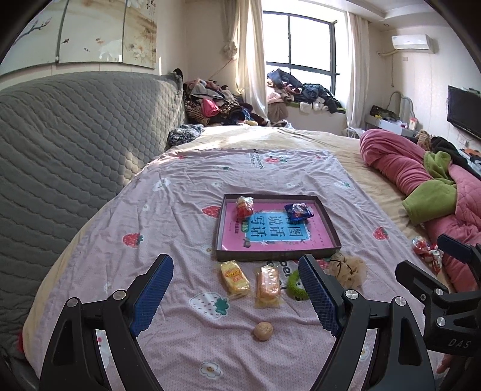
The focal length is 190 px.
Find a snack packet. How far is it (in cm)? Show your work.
Location: (235, 277)
Opposite edges: (224, 283), (244, 274)
Span in pixels = √((244 − 224)² + (283 − 274)²) = 22 px
Actual span ≈ 4.3 cm
Distance from the camera = focal length × actual span / span in pixels = 190 × 4.3 / 22 = 37.1 cm
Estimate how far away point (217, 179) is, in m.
0.704
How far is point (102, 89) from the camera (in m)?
0.544
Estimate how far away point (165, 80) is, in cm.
129.2
